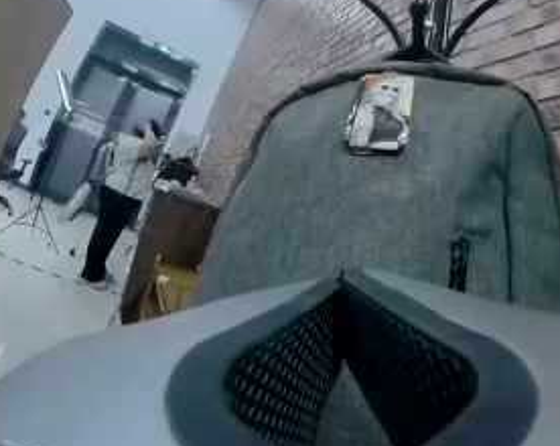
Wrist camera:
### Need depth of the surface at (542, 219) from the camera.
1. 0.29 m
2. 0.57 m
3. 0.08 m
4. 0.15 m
4

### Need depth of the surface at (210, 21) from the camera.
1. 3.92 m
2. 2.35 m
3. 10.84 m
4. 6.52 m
1

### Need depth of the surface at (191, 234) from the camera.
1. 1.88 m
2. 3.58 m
1

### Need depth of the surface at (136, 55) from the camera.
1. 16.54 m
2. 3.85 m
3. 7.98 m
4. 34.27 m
2

